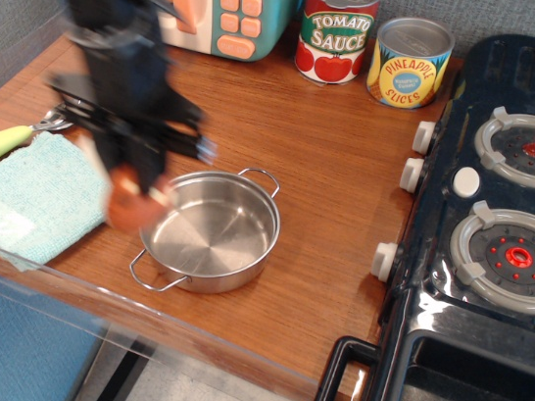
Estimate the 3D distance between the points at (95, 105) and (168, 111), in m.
0.044
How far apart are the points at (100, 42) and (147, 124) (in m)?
0.059
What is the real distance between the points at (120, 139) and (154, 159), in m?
0.038
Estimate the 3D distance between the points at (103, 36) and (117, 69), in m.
0.019
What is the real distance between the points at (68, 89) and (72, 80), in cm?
0.9
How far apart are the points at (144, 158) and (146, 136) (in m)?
0.015
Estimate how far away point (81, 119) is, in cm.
35.0
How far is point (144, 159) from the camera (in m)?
0.345
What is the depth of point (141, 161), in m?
0.347
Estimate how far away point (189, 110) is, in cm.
32.5
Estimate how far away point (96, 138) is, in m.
0.352
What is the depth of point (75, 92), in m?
0.343
